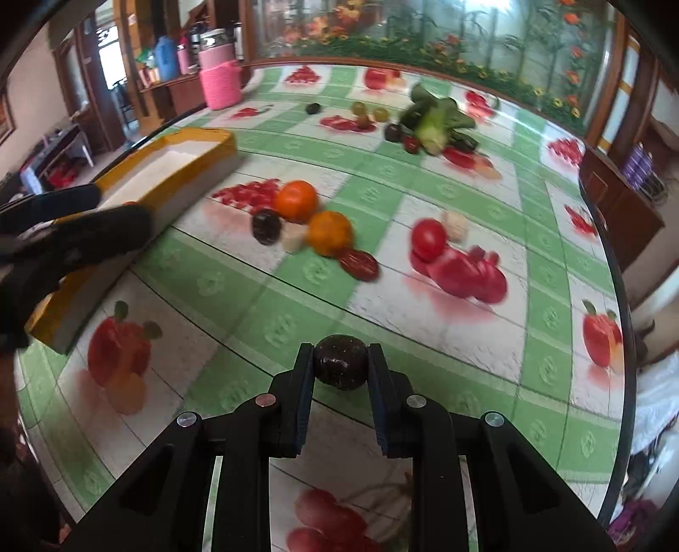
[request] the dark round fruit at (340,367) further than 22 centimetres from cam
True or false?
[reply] False.
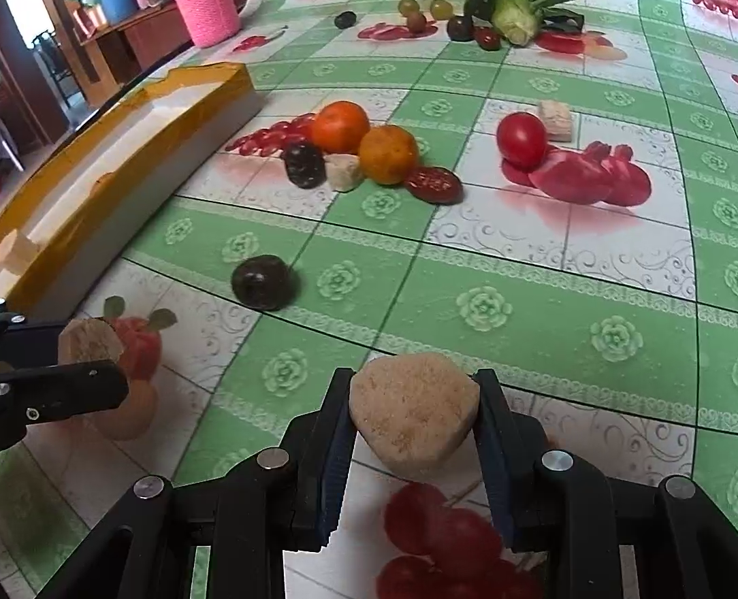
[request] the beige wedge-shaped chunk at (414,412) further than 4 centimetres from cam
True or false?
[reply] True.
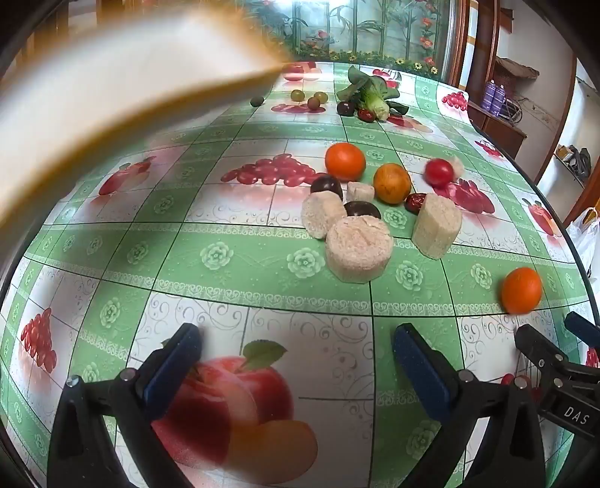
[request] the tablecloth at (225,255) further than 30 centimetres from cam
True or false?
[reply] False.
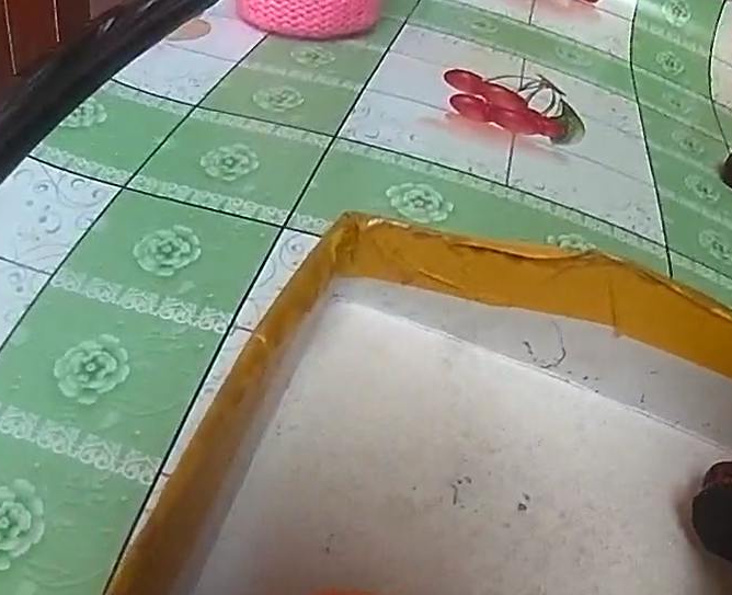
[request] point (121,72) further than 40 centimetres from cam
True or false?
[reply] False.
